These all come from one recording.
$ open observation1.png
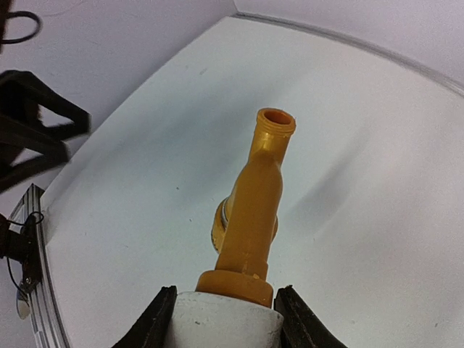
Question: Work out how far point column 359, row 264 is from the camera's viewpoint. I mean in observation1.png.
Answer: Looks like 20.6cm.

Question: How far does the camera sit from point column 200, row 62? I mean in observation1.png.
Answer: 47.2cm, roughly.

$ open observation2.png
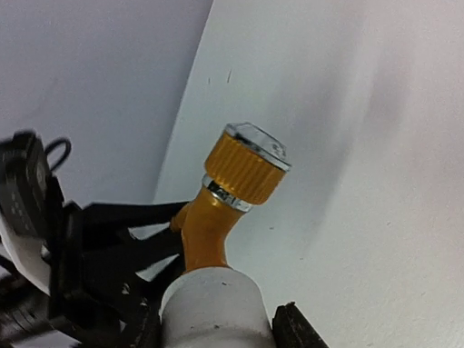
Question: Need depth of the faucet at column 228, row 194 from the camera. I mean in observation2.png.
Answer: Depth: 14.7cm.

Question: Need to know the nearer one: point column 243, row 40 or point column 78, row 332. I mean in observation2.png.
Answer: Point column 78, row 332 is closer to the camera.

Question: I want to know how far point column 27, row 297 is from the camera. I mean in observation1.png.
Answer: The camera is 37.5cm from point column 27, row 297.

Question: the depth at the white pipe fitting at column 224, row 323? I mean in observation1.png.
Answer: Estimated at 6.3cm.

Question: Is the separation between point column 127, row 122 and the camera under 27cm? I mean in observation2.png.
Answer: No.

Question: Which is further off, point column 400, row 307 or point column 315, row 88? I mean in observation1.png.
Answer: I'd go with point column 315, row 88.

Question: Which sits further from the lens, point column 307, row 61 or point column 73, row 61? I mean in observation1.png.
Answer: It would be point column 73, row 61.

